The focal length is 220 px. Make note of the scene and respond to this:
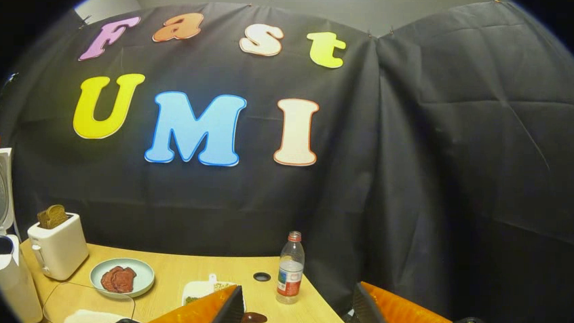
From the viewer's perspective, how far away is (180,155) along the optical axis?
71.5cm

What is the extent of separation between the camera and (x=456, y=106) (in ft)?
1.818

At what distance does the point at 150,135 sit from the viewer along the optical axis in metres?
0.684

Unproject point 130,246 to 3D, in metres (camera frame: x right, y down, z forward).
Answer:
(-0.615, 0.336, 0.622)

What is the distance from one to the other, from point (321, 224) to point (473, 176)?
593mm

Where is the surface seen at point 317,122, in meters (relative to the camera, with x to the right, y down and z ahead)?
(0.120, -0.182, 0.873)

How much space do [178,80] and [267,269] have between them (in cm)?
85.4

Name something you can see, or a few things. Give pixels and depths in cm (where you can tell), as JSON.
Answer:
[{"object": "rice cooker", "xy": [8, 277]}, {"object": "wooden spoon", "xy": [254, 318]}, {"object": "plastic bottle", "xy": [289, 268], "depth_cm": 43.3}, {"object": "white toaster", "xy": [58, 246]}]

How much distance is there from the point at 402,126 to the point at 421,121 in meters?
0.089

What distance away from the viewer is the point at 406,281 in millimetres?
534

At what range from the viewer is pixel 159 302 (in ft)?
1.162

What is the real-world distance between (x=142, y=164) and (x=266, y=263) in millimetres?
601

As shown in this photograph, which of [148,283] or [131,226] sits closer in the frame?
[148,283]

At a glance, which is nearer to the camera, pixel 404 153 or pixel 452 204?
pixel 452 204

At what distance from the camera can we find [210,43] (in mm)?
786

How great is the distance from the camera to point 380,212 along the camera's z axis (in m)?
0.692

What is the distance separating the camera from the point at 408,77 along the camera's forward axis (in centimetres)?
78.2
